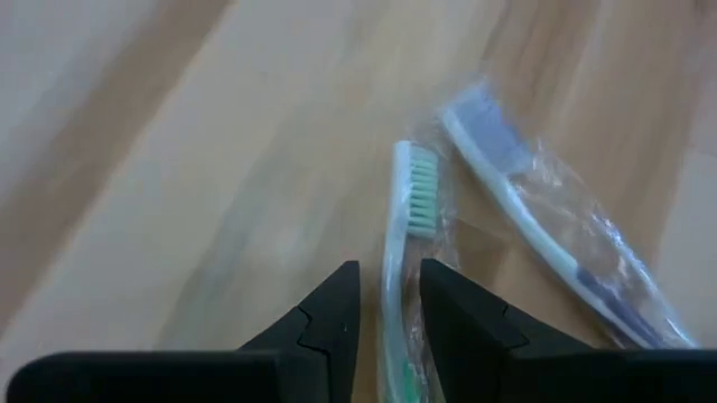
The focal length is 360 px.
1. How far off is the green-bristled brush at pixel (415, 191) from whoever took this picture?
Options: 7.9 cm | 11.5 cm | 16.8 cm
11.5 cm
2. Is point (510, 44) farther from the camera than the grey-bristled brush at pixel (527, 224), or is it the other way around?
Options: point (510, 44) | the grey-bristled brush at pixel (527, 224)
point (510, 44)
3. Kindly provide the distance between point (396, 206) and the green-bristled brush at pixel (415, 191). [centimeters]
0.8 cm
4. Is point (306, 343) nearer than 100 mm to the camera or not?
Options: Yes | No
Yes
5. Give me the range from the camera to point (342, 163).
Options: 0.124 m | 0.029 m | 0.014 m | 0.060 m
0.124 m
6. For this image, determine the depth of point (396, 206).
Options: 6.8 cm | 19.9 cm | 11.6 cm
11.6 cm
